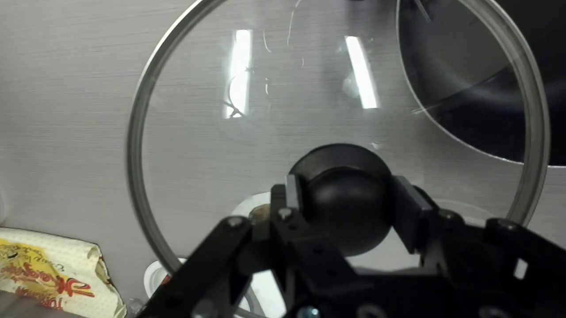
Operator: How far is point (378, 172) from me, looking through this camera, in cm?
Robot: That's 15.8 cm.
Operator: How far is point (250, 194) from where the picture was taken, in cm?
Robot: I'd estimate 49.6 cm.
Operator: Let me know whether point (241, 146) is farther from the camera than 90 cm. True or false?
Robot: False
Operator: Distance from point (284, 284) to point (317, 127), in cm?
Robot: Looks like 30.8 cm.
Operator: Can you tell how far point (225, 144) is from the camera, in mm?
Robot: Roughly 461 mm from the viewpoint.
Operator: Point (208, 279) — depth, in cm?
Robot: Approximately 9.0 cm.
